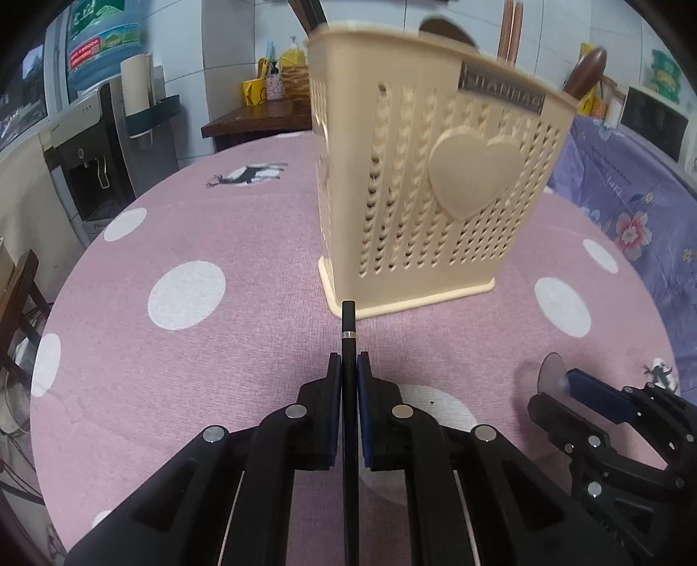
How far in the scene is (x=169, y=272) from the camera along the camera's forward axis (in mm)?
189

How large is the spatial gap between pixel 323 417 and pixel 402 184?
0.092m

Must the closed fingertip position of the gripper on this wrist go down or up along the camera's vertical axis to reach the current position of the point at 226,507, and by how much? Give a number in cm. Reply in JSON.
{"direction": "down", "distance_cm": 2.4}

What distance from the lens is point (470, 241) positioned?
0.145 metres

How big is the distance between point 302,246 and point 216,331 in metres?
0.097

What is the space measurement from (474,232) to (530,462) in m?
0.124

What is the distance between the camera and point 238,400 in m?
0.129

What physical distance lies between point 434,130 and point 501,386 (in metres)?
0.145

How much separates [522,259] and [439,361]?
152 millimetres

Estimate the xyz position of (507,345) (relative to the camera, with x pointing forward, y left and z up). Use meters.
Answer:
(0.157, -0.108, -0.036)

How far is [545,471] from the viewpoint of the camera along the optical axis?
3.84 inches

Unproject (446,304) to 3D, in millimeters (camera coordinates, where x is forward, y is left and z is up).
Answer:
(179, -68, -9)

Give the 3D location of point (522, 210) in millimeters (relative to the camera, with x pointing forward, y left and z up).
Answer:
(134, -106, 51)

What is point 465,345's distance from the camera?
0.157m

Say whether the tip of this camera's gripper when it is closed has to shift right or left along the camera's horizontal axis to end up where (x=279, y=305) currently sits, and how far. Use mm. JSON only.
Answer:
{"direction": "left", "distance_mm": 46}

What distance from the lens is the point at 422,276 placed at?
15.7cm

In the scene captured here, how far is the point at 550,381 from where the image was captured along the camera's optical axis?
0.111m

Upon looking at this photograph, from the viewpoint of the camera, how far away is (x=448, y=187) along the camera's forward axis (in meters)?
0.107

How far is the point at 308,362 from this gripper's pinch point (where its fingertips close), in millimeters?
29

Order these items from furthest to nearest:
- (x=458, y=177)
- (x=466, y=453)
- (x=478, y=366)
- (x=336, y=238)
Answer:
(x=478, y=366) → (x=336, y=238) → (x=458, y=177) → (x=466, y=453)

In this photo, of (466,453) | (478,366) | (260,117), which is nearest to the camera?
(466,453)

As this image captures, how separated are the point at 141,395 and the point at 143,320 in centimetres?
6.2

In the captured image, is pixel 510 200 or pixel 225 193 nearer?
pixel 510 200

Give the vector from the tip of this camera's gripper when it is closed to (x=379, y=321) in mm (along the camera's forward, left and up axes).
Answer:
(38, -19, 17)

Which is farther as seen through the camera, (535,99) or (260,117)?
(260,117)

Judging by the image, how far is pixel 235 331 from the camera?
0.517ft

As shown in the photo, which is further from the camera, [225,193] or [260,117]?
[260,117]
